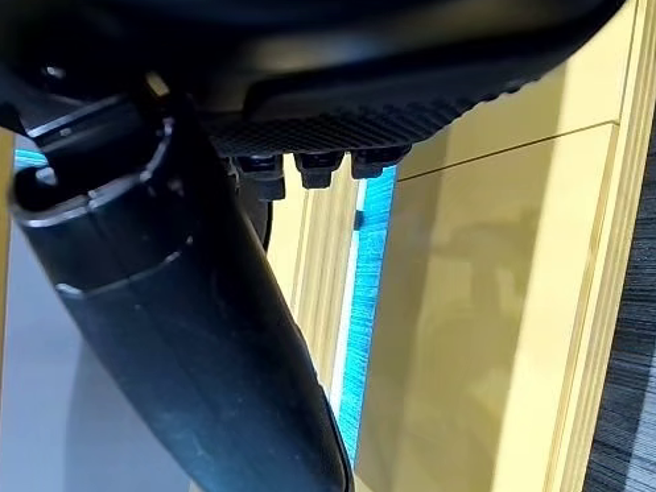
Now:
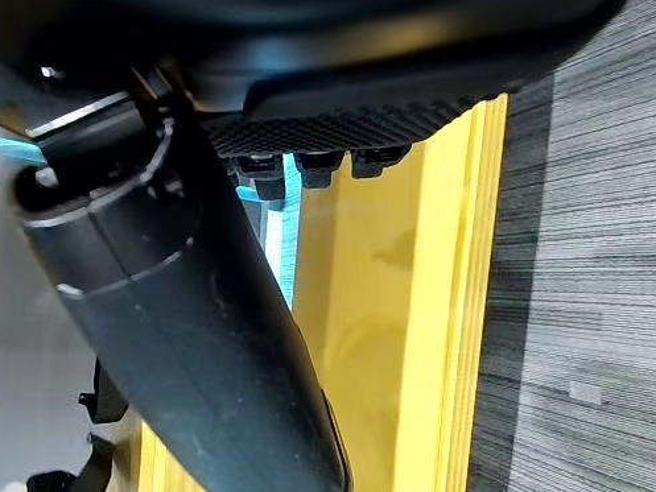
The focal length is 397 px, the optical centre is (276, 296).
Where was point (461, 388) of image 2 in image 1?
[572, 468]
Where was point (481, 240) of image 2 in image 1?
[605, 307]
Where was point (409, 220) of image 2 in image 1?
[517, 273]
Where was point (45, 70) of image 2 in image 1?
on the gripper
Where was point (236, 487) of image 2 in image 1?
on the gripper
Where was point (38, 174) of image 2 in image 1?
on the gripper
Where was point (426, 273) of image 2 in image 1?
[536, 335]
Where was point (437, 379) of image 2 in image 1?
[544, 454]
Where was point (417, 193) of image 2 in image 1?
[529, 244]
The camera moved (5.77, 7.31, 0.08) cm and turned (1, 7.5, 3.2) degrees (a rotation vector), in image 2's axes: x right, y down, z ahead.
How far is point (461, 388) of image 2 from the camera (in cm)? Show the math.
Match in image 1: (572, 468)
Lens distortion: small
Without the rotation = (572, 468) rotated by (-1, -7.5, -3.2) degrees = (508, 447)
Disparity in y = 447 - 388 = 59 px
Pixels from centre = 447 - 296 = 151 px
Depth = (focal length * move down - pixels from centre * move ahead) / disparity = (397 * 7.31 - 151 * 0.08) / 59 = (2902.07 - 12.08) / 59 = 2889.99 / 59 = 49.0 cm
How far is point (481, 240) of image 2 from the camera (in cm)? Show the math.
Match in image 1: (605, 307)
Lens distortion: small
Without the rotation = (605, 307) rotated by (-1, -7.5, -3.2) degrees = (526, 297)
Disparity in y = 297 - 240 = 57 px
Pixels from centre = 297 - 296 = 1 px
Depth = (focal length * move down - pixels from centre * move ahead) / disparity = (397 * 7.31 - 1 * 0.08) / 57 = (2902.07 - 0.08) / 57 = 2901.99 / 57 = 50.9 cm
